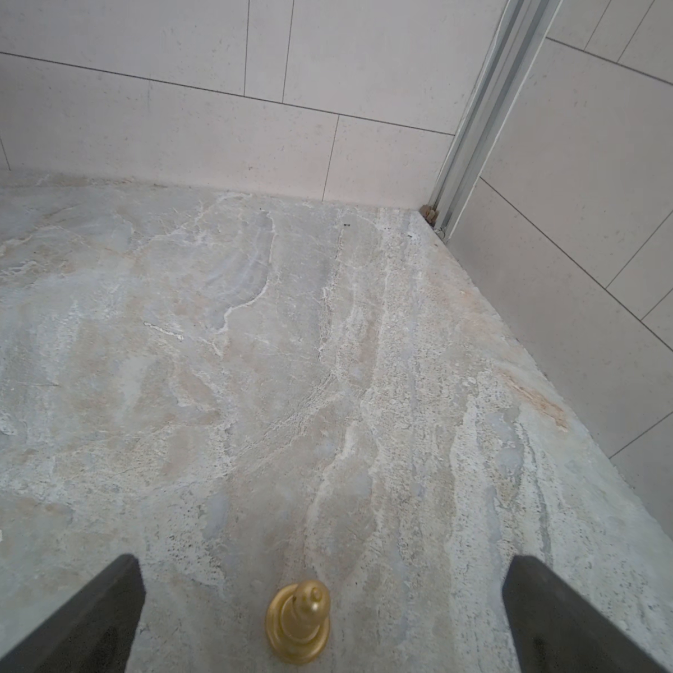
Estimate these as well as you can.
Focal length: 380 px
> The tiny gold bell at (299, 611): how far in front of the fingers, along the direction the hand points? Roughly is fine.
About 0.02m
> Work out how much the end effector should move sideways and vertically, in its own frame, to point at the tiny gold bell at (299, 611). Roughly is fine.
0.01m left, then 0.05m down
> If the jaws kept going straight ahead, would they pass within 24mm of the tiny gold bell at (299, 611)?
No
